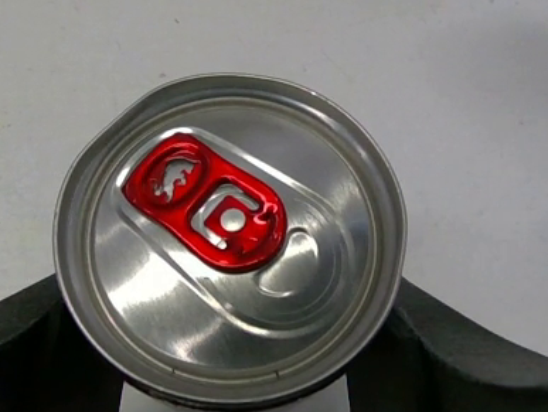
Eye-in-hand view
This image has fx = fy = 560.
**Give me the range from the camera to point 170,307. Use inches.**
3.4

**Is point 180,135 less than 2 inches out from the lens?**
No

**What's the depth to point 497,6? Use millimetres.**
356

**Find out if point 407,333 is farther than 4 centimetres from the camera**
Yes

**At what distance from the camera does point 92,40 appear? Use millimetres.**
255

